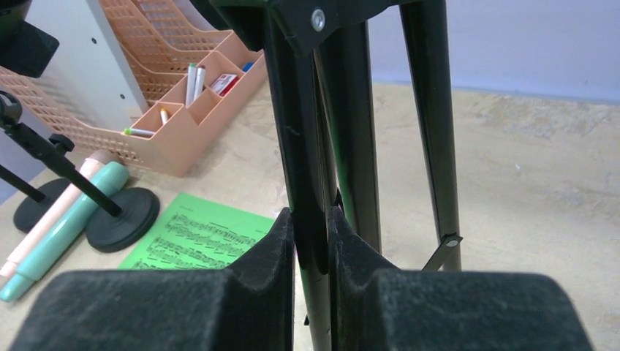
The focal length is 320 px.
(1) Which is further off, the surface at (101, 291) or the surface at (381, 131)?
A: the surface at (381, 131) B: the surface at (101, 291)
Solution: A
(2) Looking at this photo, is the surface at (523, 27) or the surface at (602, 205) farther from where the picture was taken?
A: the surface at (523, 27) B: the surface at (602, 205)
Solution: A
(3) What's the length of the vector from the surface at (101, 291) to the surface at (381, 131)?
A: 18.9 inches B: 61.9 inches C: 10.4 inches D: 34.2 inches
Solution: A
